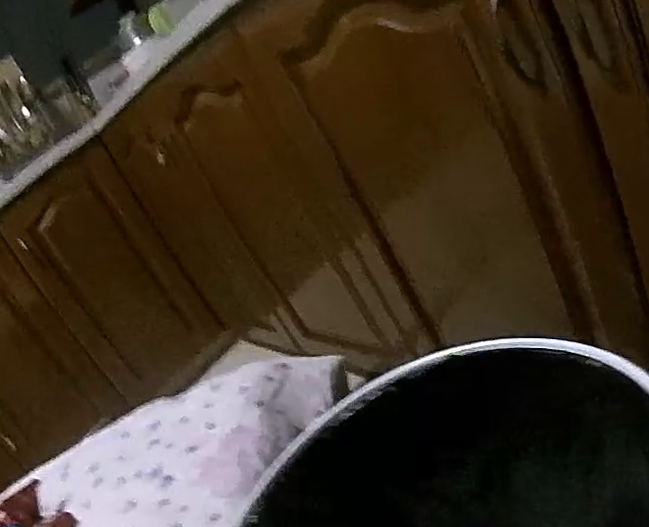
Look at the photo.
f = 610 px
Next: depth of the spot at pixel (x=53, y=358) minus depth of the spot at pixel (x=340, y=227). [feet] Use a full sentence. The range offset of the spot at pixel (x=53, y=358) beyond the spot at pixel (x=340, y=227) is 1.9ft.
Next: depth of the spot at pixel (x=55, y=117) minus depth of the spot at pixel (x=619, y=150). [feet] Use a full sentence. The range offset of the spot at pixel (x=55, y=117) beyond the spot at pixel (x=619, y=150) is 4.5ft.
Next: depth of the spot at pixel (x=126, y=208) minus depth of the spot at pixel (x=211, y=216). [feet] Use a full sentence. The range offset of the spot at pixel (x=126, y=208) beyond the spot at pixel (x=211, y=216) is 1.0ft.
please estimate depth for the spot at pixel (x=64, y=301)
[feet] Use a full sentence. The depth of the spot at pixel (x=64, y=301) is 5.0ft.
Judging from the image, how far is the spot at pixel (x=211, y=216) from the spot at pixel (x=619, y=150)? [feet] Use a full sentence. A straight line from the spot at pixel (x=211, y=216) to the spot at pixel (x=619, y=150) would be 3.1ft long.
